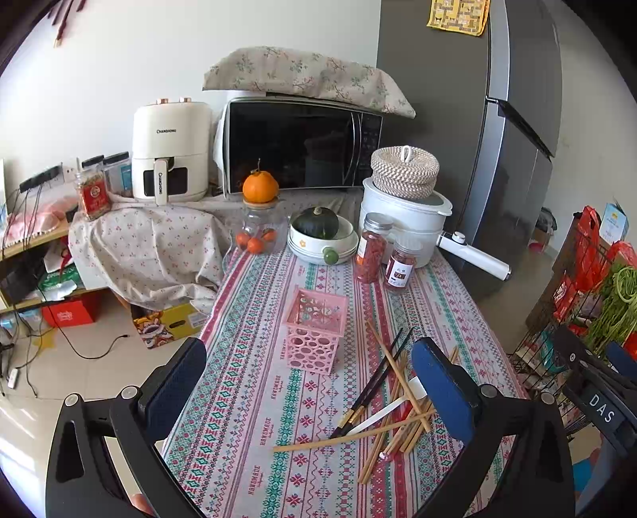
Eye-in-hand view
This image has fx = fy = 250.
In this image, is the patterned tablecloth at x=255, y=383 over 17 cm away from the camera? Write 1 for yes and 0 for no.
1
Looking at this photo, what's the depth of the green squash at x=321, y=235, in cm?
55.5
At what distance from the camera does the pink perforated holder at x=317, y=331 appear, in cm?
29.3
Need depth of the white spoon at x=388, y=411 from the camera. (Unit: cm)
29.4
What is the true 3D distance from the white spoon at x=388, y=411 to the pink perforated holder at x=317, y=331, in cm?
16.3
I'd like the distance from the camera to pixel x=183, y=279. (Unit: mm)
666
